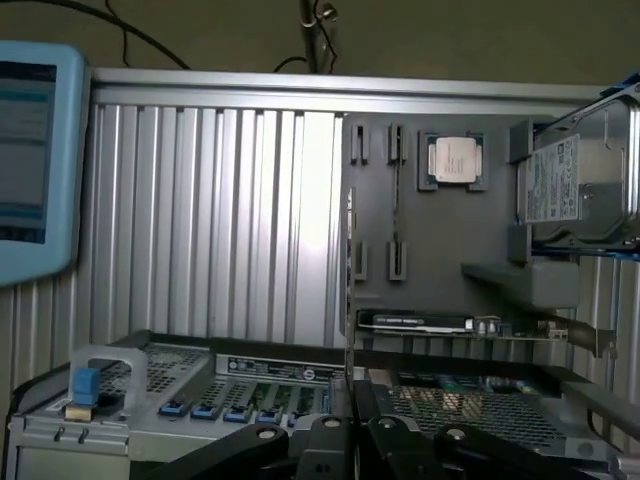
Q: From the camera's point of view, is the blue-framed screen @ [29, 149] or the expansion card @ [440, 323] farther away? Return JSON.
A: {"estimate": "blue-framed screen"}
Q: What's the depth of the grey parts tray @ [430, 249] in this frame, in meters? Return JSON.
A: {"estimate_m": 0.375}
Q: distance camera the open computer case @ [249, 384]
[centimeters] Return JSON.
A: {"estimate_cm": 34.6}
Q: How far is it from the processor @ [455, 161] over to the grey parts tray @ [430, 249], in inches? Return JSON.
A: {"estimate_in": 3.3}
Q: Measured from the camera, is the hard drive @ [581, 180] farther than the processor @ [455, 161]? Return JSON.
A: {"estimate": false}
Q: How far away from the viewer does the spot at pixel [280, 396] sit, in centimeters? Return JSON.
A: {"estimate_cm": 32.2}
